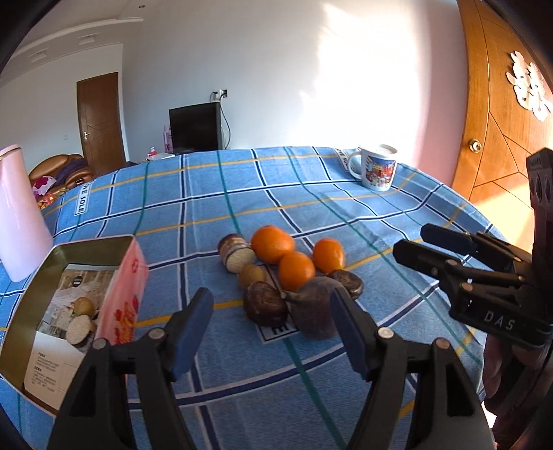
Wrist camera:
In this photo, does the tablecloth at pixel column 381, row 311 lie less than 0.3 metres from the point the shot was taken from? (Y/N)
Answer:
Y.
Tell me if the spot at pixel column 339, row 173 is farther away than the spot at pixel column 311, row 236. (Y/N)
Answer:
Y.
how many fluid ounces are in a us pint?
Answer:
there are 16 us fluid ounces in a us pint.
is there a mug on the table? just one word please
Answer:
yes
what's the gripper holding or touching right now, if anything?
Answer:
it looks like its fingers are at the dark round fruit-like thing at the front of the pile, but it's not clear if they're actually touching it.
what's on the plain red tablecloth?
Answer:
the tablecloth is actually blue and checked
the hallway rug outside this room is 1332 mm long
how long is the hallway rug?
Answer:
1332 mm
